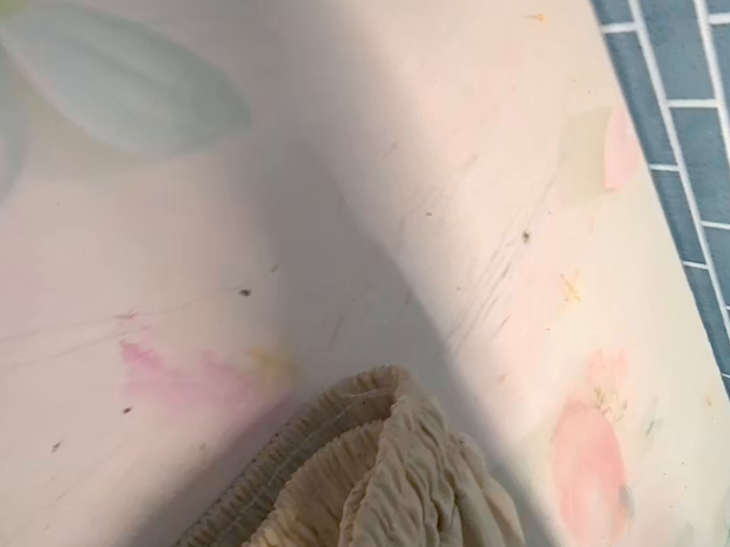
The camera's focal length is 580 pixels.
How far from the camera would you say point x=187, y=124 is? The depth at point x=187, y=124 is 8 inches.
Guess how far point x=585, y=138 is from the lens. Point x=585, y=138 appears at a camera distance of 13 inches.
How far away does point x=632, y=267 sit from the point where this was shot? The camera sees point x=632, y=267 at a depth of 16 inches.
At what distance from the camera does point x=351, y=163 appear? Judging by eye, point x=351, y=163 is 9 inches from the camera.
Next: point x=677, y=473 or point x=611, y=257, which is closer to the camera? Comparing how far point x=677, y=473 and point x=611, y=257 are from the camera, the nearer is point x=611, y=257.
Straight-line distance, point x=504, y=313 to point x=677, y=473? The direct distance between point x=504, y=313 and point x=677, y=473 works out to 15 inches.
